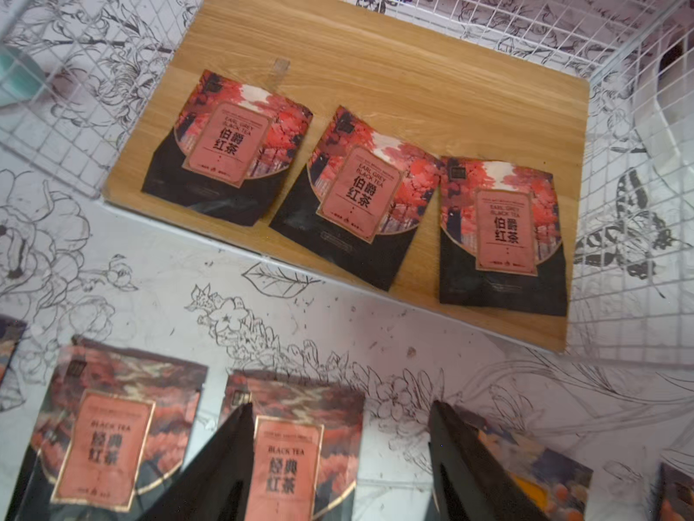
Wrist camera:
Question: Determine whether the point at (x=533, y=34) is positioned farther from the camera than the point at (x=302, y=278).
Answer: yes

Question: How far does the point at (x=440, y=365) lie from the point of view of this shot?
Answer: 182 mm

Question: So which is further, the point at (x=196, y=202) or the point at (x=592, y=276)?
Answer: the point at (x=592, y=276)

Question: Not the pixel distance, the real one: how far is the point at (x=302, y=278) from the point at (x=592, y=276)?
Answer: 196 mm

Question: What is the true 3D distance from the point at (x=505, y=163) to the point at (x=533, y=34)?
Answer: 132 mm

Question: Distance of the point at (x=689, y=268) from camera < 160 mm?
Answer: no

